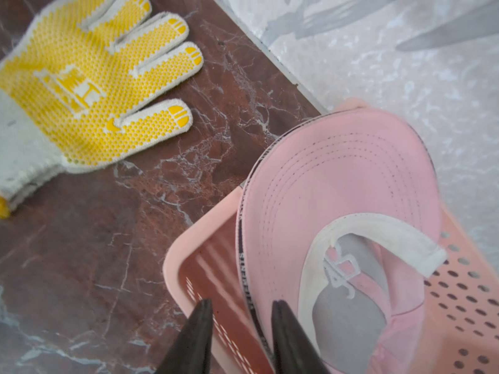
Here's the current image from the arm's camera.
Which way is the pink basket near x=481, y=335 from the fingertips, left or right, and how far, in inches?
right 9.9 in

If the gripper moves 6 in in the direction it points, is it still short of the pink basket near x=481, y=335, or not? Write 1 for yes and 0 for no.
0

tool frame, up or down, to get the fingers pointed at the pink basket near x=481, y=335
down

